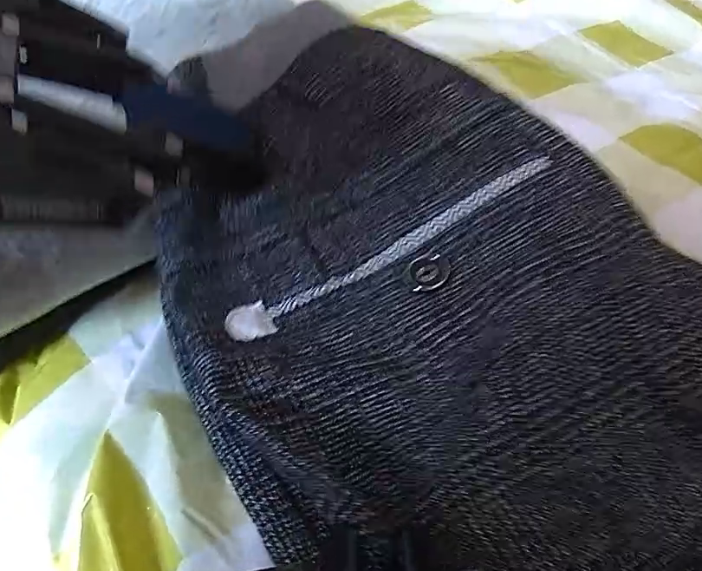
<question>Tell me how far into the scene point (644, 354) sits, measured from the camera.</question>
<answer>It's roughly 16.2 centimeters from the lens.</answer>
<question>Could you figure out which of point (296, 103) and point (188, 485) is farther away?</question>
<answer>Farther: point (296, 103)</answer>
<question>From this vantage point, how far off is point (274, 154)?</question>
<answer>Depth: 24.5 centimeters.</answer>
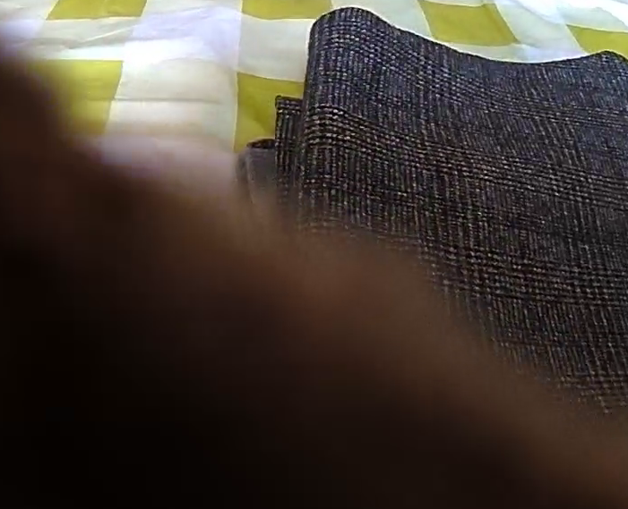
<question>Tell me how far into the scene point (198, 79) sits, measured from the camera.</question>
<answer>It's roughly 30.1 centimeters from the lens.</answer>
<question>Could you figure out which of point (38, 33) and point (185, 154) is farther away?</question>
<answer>Farther: point (38, 33)</answer>
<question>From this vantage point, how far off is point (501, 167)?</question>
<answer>Depth: 23.7 centimeters.</answer>
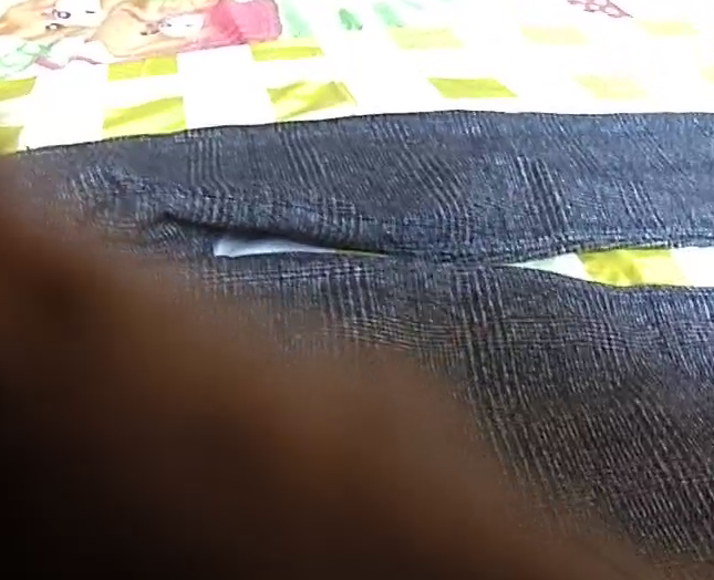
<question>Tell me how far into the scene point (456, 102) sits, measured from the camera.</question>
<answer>It's roughly 45.3 centimeters from the lens.</answer>
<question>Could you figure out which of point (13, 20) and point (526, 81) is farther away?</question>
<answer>Farther: point (13, 20)</answer>
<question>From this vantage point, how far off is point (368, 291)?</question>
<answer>Depth: 27.9 centimeters.</answer>
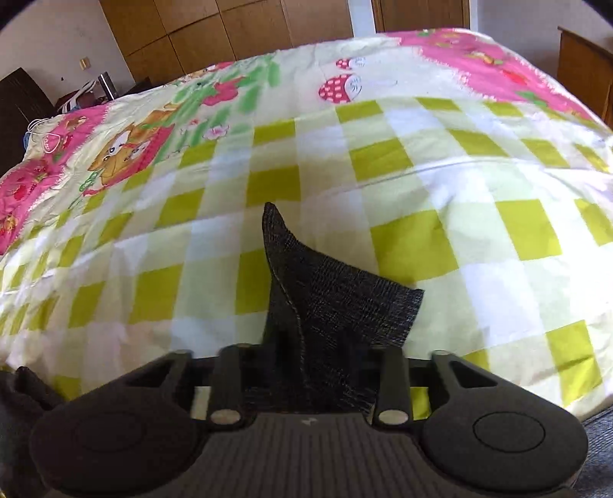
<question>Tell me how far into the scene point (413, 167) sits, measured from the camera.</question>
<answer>It's roughly 22.8 centimeters from the lens.</answer>
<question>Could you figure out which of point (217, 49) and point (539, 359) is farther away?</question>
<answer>Farther: point (217, 49)</answer>
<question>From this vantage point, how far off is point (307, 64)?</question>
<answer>Depth: 49.6 centimeters.</answer>
